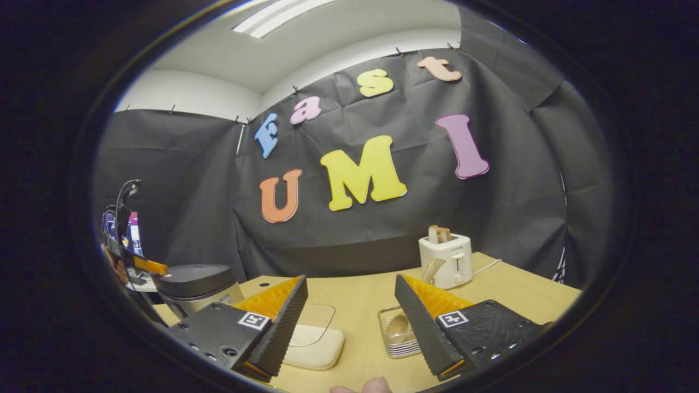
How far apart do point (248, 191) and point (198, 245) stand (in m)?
0.566

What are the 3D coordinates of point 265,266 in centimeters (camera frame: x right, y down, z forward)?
(-52.4, 39.5, 101.4)

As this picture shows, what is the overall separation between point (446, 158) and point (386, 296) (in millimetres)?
595

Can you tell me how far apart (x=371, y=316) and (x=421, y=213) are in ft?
1.483

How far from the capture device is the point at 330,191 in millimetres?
818

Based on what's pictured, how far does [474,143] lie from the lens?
53.2cm

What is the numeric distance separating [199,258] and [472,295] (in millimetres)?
1400

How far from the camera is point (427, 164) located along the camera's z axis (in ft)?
2.044

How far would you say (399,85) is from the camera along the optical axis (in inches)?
25.86

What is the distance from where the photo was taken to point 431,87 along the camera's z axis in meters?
0.581

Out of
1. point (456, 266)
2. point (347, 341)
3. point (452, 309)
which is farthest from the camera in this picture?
point (456, 266)

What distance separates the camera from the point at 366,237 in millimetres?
729

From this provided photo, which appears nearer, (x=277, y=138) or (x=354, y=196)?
(x=354, y=196)

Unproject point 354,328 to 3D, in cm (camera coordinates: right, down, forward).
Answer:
(1.6, 31.0, 33.5)

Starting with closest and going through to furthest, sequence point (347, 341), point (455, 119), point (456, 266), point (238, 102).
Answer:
point (347, 341), point (456, 266), point (455, 119), point (238, 102)

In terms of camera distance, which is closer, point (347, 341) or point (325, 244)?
point (347, 341)

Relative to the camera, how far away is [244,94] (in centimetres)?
156.2

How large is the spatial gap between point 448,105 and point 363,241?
0.784 m

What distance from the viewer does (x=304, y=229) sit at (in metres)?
0.868

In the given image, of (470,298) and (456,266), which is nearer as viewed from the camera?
(470,298)

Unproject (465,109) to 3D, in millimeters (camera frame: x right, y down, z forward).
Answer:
(506, -501, 524)

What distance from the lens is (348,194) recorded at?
0.775 m

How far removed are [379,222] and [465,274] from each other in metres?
0.405
